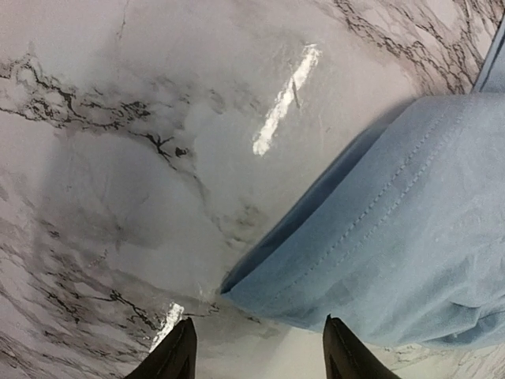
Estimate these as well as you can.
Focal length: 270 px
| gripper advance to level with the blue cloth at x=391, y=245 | 2 cm. |
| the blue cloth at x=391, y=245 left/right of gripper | Right. |
